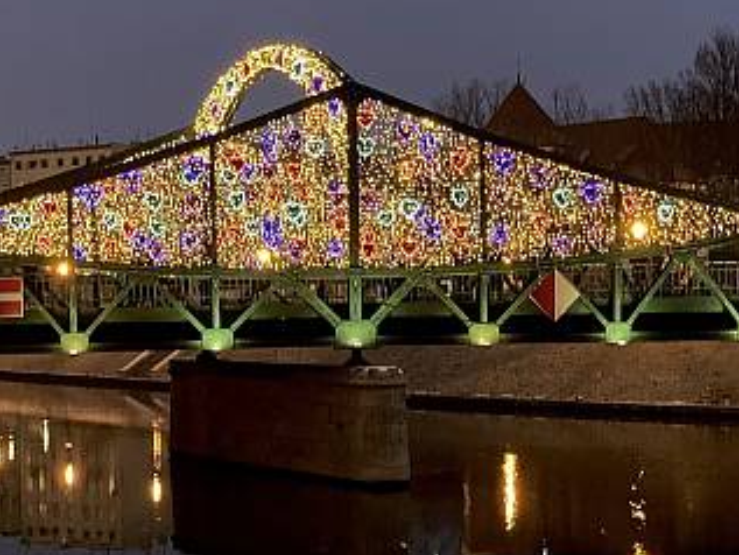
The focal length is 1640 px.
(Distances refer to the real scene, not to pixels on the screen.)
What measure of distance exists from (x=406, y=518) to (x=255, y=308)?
8012 millimetres

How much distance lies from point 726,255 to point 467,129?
27221 mm

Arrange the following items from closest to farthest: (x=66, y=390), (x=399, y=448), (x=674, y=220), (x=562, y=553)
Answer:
(x=562, y=553) < (x=399, y=448) < (x=674, y=220) < (x=66, y=390)

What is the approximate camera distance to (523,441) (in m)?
50.9

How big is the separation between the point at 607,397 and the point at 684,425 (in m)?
5.93

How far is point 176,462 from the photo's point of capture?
47729mm

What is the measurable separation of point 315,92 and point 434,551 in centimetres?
2023

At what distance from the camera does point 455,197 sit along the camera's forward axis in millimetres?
48366

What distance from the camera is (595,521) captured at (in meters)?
34.6

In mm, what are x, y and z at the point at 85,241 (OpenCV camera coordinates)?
(-7955, -1007, 45864)

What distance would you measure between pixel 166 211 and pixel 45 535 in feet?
47.7

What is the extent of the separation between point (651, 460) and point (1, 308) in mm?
18183

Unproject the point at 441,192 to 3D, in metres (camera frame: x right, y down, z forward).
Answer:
(2.10, -2.47, 48.21)

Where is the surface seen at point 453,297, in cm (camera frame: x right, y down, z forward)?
(250, 60, 4919)

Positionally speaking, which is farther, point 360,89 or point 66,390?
point 66,390

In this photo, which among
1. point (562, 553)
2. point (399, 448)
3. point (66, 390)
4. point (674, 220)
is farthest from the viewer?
point (66, 390)

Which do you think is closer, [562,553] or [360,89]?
[562,553]

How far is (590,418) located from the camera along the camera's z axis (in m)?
58.8

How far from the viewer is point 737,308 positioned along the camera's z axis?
44.3 metres

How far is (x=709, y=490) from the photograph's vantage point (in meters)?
38.6

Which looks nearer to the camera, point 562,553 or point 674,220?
point 562,553

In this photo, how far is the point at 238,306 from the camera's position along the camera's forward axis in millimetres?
48329

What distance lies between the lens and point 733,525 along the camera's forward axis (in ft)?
110
